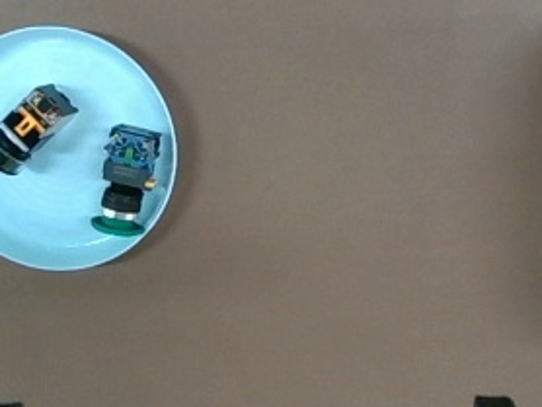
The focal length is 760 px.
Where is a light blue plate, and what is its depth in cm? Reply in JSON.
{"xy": [30, 217], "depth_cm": 58.8}
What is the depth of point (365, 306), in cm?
58.9
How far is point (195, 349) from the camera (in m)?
0.600
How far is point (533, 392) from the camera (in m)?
0.594
